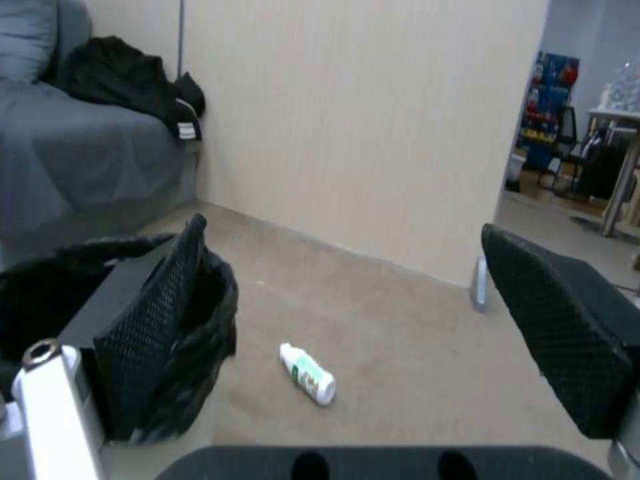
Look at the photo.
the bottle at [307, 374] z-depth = 0.64 m
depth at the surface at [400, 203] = 1.24 m
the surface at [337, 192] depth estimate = 1.29 m
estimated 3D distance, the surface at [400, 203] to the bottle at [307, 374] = 0.75 m
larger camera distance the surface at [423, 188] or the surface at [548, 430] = the surface at [423, 188]
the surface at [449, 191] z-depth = 1.19 m
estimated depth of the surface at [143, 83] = 1.22 m
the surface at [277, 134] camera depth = 1.30 m
